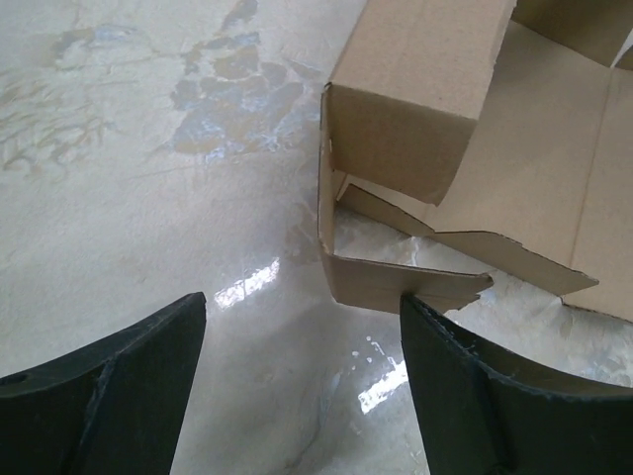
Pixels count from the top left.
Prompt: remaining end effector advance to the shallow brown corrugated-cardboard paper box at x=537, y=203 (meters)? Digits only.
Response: 0.090

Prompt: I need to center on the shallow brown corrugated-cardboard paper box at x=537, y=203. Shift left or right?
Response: right

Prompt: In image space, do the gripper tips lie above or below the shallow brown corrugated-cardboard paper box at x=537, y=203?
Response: below

